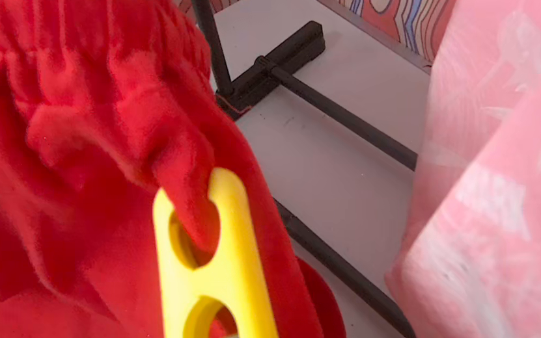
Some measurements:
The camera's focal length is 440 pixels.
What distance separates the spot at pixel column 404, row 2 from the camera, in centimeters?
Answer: I'd say 68.9 centimeters.
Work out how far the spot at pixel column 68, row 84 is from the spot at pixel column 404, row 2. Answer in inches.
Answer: Estimated: 27.3 inches.
